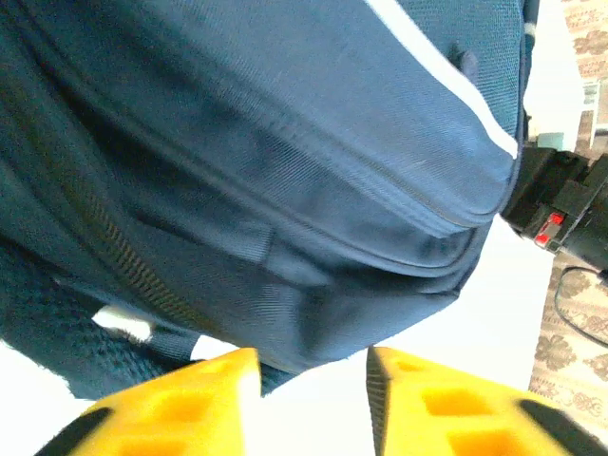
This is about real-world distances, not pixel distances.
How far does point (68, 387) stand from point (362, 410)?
223 millimetres

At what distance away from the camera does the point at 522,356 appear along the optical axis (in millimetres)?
627

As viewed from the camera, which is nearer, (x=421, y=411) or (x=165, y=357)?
(x=421, y=411)

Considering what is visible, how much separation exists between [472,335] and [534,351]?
1.065 feet

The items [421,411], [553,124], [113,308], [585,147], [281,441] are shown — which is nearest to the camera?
[421,411]

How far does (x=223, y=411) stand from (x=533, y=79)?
61.5 cm

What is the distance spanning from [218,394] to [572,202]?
255 mm

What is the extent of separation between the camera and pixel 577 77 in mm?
687

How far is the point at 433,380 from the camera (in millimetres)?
72

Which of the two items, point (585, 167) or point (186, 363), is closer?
point (186, 363)

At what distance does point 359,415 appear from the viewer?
29.6 cm

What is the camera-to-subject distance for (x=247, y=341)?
0.502ft

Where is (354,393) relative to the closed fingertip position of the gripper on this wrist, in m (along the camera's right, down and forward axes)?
(0.036, 0.095, 0.196)

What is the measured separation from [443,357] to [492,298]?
14.3cm

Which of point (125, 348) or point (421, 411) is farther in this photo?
point (125, 348)

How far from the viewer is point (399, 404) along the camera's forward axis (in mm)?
64

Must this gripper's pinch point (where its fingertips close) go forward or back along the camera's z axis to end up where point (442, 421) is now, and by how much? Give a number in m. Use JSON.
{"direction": "back", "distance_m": 0.035}

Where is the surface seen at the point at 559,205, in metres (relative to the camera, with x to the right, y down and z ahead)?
(0.165, -0.015, 0.240)

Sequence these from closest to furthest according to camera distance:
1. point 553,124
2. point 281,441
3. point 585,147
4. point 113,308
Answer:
point 113,308 < point 281,441 < point 553,124 < point 585,147

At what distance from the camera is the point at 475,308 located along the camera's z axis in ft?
1.484

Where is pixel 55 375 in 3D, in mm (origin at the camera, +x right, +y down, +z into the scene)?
(-101, 59, 147)

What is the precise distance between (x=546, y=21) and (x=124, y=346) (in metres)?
0.667

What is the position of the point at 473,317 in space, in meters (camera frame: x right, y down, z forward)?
(0.204, 0.109, 0.450)

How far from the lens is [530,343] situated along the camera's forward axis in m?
0.652

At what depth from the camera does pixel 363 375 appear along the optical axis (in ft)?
0.968

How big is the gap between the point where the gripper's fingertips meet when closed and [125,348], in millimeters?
102

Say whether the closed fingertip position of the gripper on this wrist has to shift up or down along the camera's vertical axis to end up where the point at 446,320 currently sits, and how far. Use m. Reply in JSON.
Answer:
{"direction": "down", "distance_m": 0.064}
